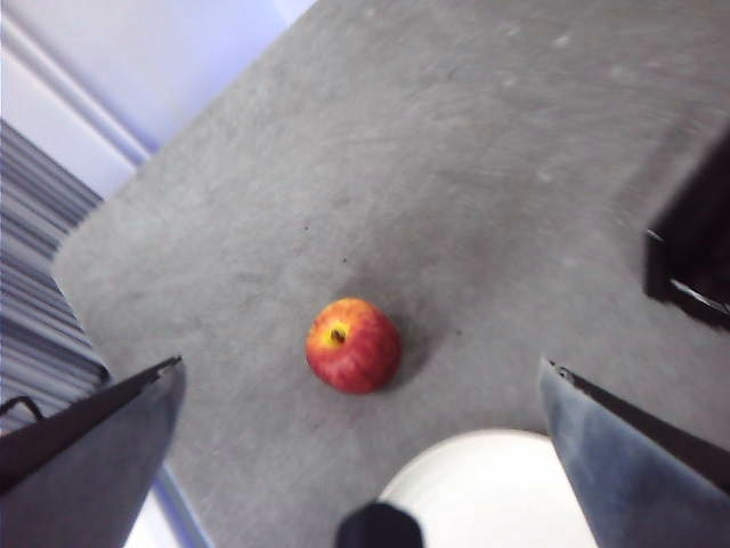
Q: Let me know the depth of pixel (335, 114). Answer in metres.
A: 0.628
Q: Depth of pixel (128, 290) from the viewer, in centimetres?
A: 60.5
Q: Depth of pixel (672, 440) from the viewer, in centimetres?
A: 9.4
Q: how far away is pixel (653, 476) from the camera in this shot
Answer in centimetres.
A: 9.2
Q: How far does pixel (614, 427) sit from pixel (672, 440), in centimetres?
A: 1.1
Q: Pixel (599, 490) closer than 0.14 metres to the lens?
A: Yes.
